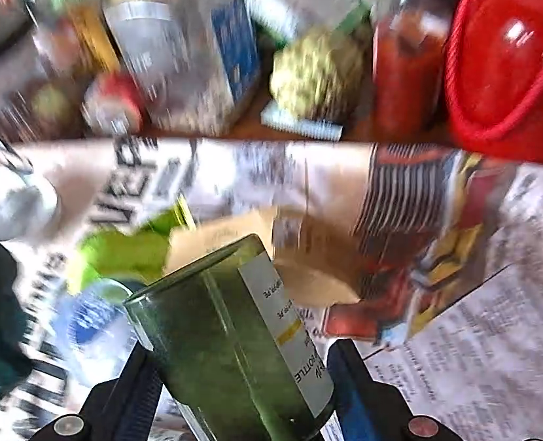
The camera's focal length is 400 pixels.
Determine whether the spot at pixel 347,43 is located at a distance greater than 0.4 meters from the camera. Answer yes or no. no
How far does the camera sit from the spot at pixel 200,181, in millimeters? 318 millimeters
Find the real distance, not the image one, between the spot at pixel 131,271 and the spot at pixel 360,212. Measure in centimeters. 15.3 centimeters
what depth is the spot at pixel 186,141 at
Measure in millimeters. 324 millimeters
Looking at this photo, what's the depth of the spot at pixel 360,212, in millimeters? 266 millimeters
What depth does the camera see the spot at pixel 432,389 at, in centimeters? 19.3 centimeters
